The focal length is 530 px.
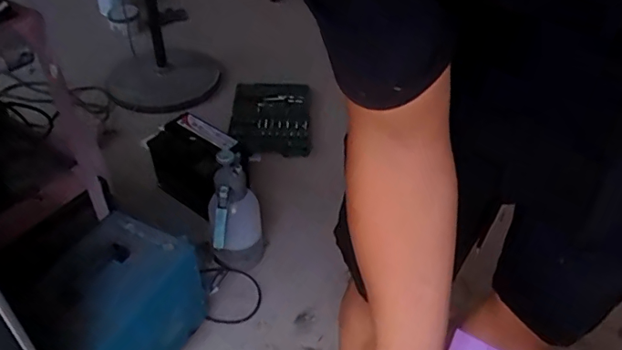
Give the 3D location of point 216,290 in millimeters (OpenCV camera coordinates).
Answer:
(-223, 272, 1239)

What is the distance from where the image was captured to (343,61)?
0.405 m

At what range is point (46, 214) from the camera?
948 mm

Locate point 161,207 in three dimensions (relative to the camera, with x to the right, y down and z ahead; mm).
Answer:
(-366, 79, 1288)

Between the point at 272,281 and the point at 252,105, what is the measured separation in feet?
2.378

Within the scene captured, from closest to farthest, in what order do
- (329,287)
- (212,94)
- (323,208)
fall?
(329,287)
(323,208)
(212,94)

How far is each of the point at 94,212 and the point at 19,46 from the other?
0.425m

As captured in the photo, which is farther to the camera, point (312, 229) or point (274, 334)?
point (312, 229)

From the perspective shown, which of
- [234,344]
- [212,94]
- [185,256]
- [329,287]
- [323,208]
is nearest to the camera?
[185,256]

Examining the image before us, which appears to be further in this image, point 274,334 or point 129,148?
point 129,148

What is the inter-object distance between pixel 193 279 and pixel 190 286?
0.69 inches

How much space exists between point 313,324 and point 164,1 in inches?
56.06

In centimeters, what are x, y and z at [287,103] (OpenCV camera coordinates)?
(-7.9, -24.2, 177.7)

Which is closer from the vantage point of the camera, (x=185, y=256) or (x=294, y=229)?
(x=185, y=256)

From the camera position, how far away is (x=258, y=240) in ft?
4.291

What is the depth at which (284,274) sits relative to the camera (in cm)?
128.0

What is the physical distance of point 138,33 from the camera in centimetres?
183.7

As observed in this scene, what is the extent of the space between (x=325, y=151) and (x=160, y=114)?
524 millimetres

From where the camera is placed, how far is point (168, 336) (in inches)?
40.78

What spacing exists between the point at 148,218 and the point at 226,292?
0.831 feet

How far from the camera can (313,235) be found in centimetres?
136.0

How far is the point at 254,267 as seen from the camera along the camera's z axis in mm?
1287

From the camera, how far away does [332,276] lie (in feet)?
4.176
